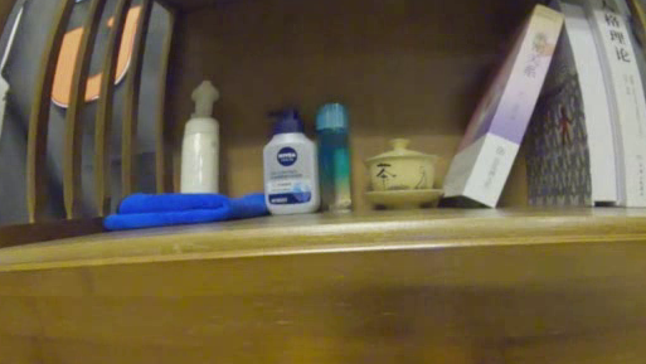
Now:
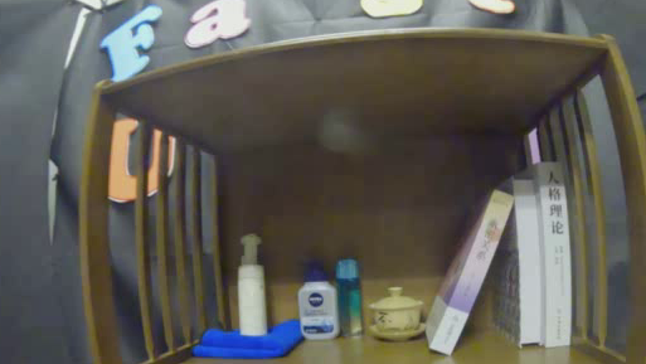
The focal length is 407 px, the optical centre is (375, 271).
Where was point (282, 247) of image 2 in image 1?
[247, 109]
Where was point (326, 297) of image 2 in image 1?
[302, 153]
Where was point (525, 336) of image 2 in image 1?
[597, 191]
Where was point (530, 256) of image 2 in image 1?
[593, 85]
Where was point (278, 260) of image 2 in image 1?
[240, 122]
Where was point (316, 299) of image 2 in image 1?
[288, 155]
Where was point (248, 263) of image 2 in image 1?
[198, 117]
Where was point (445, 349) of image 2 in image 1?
[485, 197]
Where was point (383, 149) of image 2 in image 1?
out of view
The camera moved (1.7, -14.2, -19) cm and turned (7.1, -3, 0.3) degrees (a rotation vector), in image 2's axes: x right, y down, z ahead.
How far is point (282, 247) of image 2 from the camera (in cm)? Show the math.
Same point in image 1: (247, 109)
Lens distortion: too large to triangulate
Estimated depth ≈ 68.7 cm
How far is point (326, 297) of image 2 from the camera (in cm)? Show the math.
Same point in image 1: (302, 153)
Lens distortion: too large to triangulate
Estimated depth ≈ 64.2 cm
